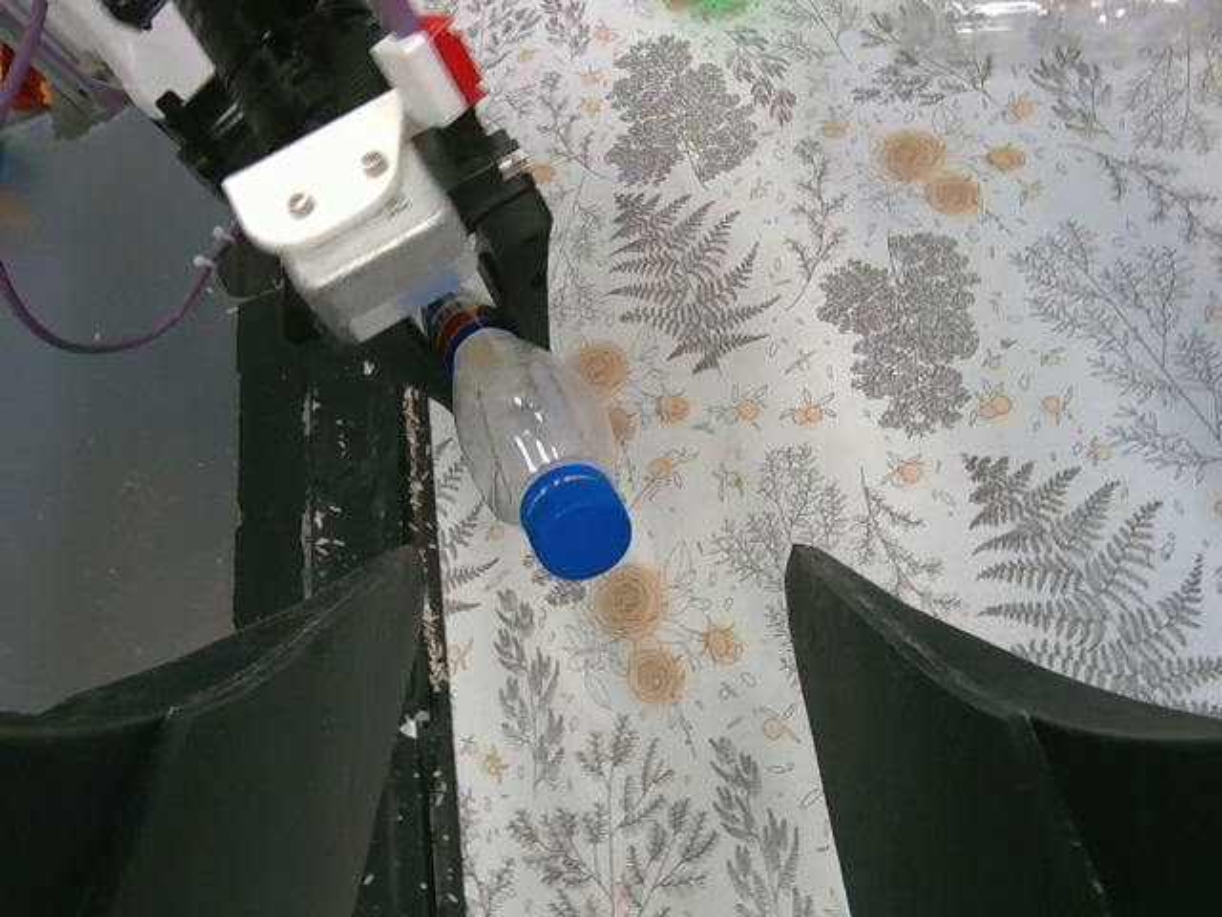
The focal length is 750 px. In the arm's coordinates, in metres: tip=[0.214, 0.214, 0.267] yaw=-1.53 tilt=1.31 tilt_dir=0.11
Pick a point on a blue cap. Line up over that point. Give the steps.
Blue cap: pixel (575, 514)
Where the gripper would land: (737, 709)
Offset right in the picture ≈ -0.023 m
Offset up in the picture ≈ 0.033 m
Picture right, in the arm's axes = (cos(yaw), sin(yaw)) = (cos(-1.53), sin(-1.53)) = (0.041, -0.999)
Picture up, in the arm's axes = (-sin(yaw), cos(yaw)) = (0.999, 0.041)
Move = offset right × picture right + offset up × picture up = -0.023 × (0.041, -0.999) + 0.033 × (0.999, 0.041) = (0.032, 0.024) m
Target = tip + move = (0.214, 0.214) + (0.032, 0.024) = (0.246, 0.238) m
Length of the move = √(0.032² + 0.024²) = 0.040 m
Lined up before moving (within 0.02 m)? 0.040 ≥ 0.02, so no
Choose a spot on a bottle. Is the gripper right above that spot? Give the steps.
Bottle: pixel (537, 438)
Where the gripper would land: (737, 709)
Offset right in the picture ≈ -0.039 m
Offset up in the picture ≈ 0.064 m
Picture right, in the arm's axes = (cos(yaw), sin(yaw)) = (cos(-1.53), sin(-1.53)) = (0.041, -0.999)
Picture up, in the arm's axes = (-sin(yaw), cos(yaw)) = (0.999, 0.041)
Move = offset right × picture right + offset up × picture up = -0.039 × (0.041, -0.999) + 0.064 × (0.999, 0.041) = (0.062, 0.042) m
Target = tip + move = (0.214, 0.214) + (0.062, 0.042) = (0.276, 0.256) m
Length of the move = √(0.062² + 0.042²) = 0.075 m
Lined up (within 0.02 m)? 0.075 ≥ 0.02, so no
